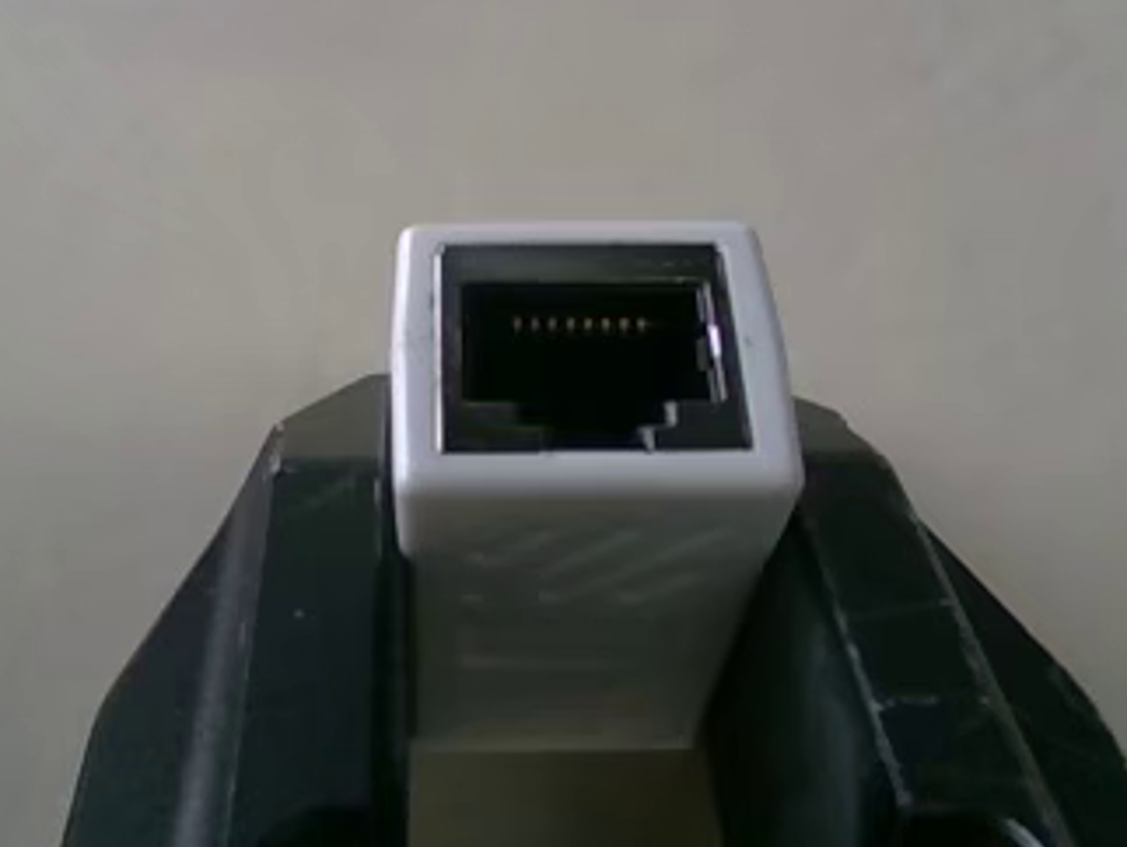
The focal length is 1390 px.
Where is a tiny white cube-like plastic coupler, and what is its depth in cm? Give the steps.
Position in the image: (593, 446)
Opposite edges: (393, 484), (799, 484)
Size in the image = 799 - 393 = 406 px
Physical size: about 2.1 cm
Distance from the camera = focal length * physical size / size in the image = 1390 * 2.1 / 406 = 7.2 cm
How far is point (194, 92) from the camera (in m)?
0.126
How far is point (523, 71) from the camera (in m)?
0.127
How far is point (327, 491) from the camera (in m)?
0.073
